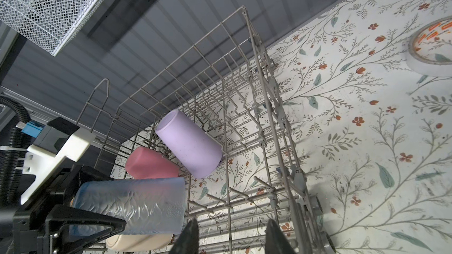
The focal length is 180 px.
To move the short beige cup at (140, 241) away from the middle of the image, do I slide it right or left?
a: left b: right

a

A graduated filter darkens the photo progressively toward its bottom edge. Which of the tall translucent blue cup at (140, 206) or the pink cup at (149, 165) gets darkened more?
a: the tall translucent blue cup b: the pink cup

a

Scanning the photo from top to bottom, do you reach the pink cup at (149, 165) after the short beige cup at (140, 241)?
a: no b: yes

a

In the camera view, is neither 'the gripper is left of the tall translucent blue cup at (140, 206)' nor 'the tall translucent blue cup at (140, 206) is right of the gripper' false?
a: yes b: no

b

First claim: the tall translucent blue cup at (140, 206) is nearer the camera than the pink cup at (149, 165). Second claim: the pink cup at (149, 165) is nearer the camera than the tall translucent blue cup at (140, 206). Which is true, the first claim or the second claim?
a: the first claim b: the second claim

a

